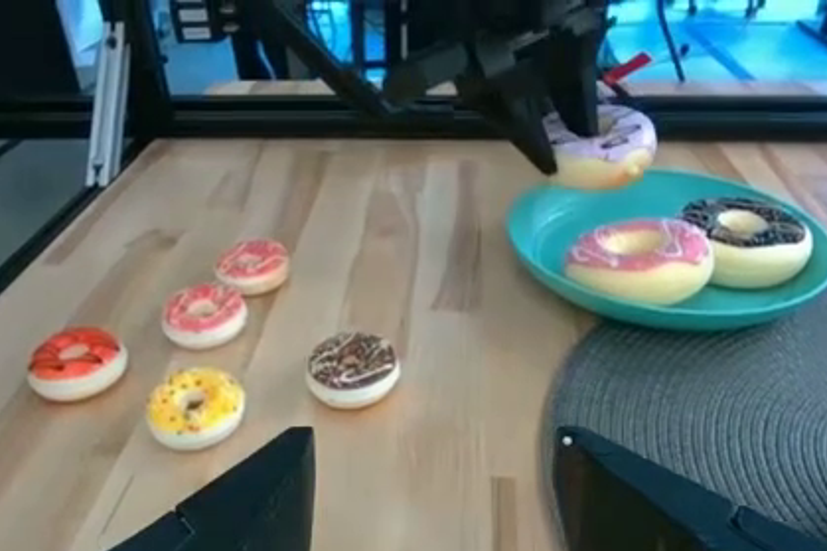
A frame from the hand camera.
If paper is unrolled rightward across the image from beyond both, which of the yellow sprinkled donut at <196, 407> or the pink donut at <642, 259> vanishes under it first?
The yellow sprinkled donut.
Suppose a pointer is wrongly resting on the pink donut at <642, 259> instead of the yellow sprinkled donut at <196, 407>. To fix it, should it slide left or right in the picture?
Left.
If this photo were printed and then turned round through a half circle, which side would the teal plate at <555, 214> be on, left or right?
Left.
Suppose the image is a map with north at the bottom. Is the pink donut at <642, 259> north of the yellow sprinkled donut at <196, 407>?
No.
